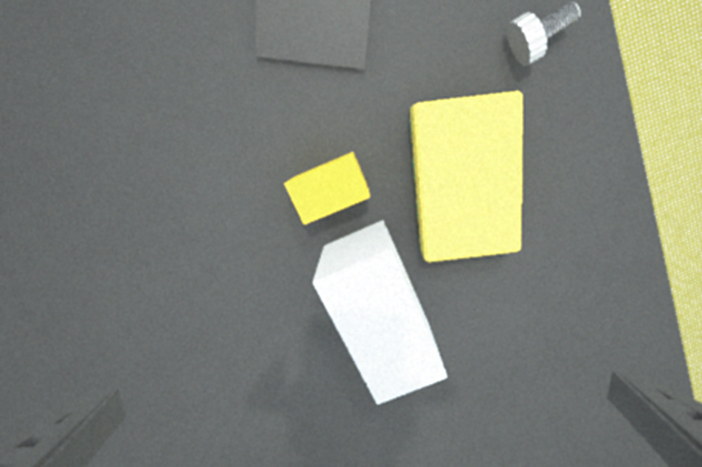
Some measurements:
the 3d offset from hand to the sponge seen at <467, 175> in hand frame right by 71 mm, up by 24 mm, forward by 196 mm
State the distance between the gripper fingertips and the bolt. 250 mm
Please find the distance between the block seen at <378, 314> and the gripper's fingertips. 154 mm
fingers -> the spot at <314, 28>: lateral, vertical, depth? left by 31 mm, up by 116 mm, forward by 220 mm
